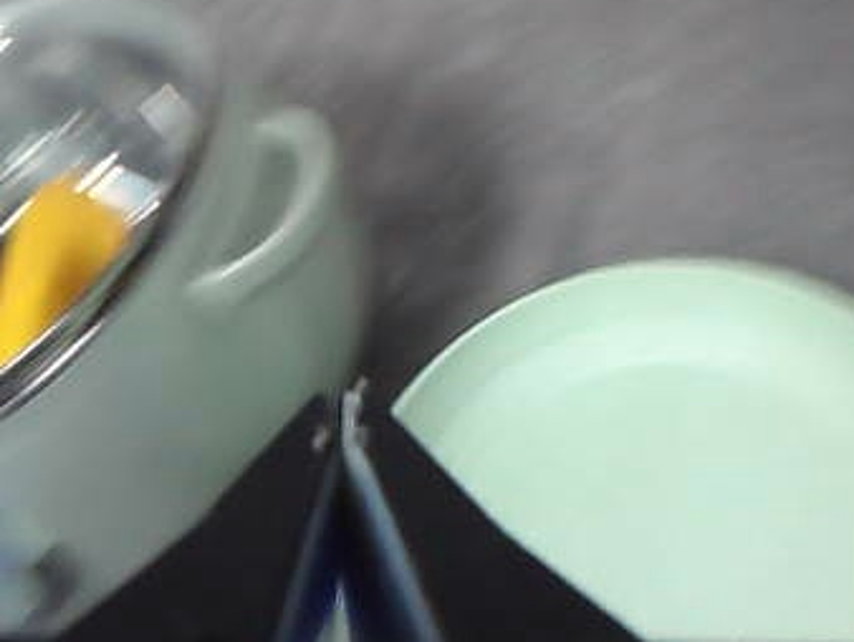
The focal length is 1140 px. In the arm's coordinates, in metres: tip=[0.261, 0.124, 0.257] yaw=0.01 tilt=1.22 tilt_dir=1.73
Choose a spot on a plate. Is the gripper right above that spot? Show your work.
Plate: at (718, 443)
Spot straight below the gripper: below the image
Offset right in the image ~ 0.039 m
Offset up in the image ~ 0.137 m
Image right, in the arm's axes = (cos(yaw), sin(yaw)) = (cos(0.01), sin(0.01)) = (1.000, 0.010)
Image up, in the arm's axes = (-sin(yaw), cos(yaw)) = (-0.010, 1.000)
Move = offset right * image right + offset up * image up = 0.039 * (1.000, 0.010) + 0.137 * (-0.010, 1.000) = (0.038, 0.137) m
New position = tip + move = (0.261, 0.124) + (0.038, 0.137) = (0.299, 0.261) m
Length of the move = sqrt(0.038**2 + 0.137**2) = 0.142 m
Lined up (within 0.02 m)? 0.142 >= 0.02, so no
